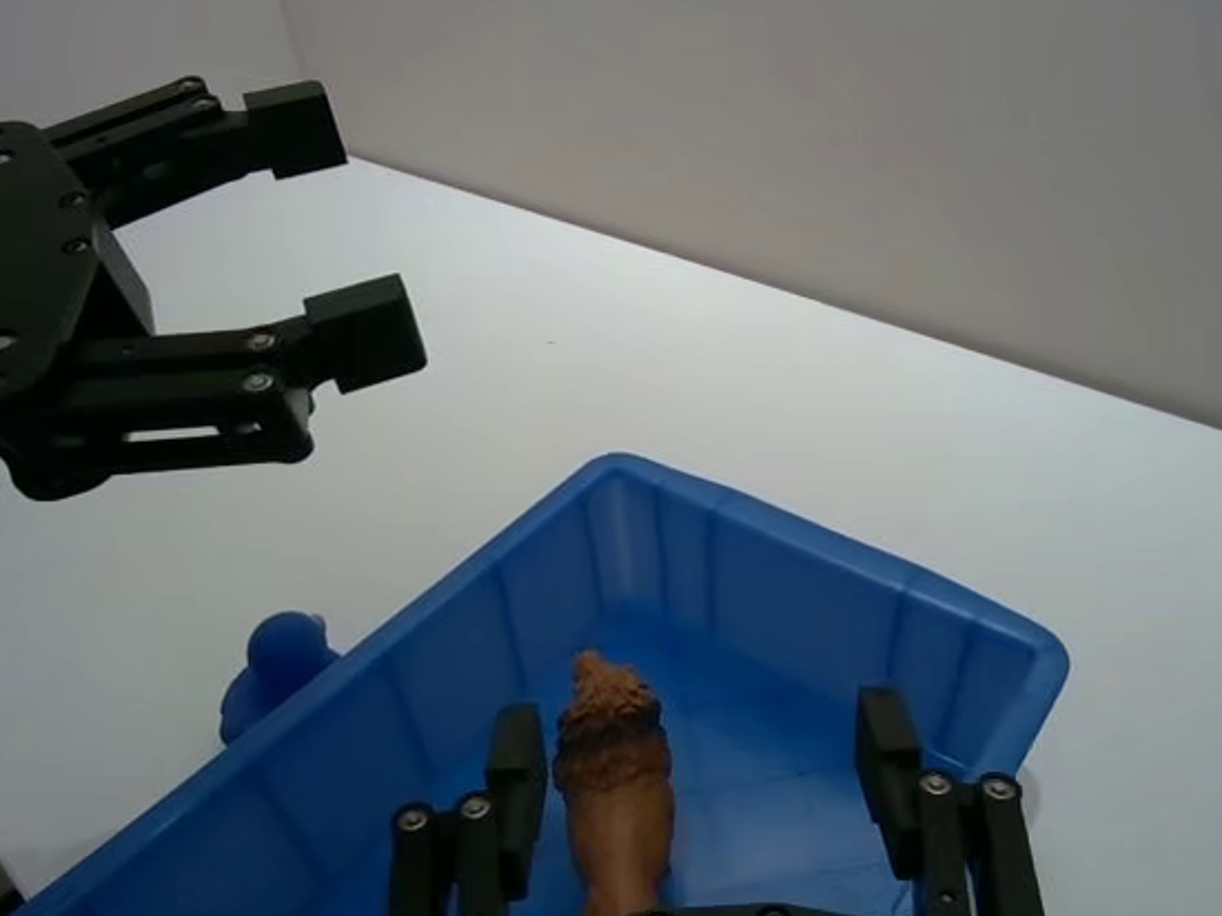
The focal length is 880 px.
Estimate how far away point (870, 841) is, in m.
0.284
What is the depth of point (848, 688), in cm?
31.7
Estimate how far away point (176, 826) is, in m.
0.224
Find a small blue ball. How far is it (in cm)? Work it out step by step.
Position in the image: (282, 646)
Endpoints: (222, 701), (322, 624)
Apparent size = √((322 − 222)² + (701 − 624)²) = 126 px
Actual size ≈ 4.7 cm
Depth = focal length × actual size / apparent size = 880 × 4.7 / 126 = 32.8 cm
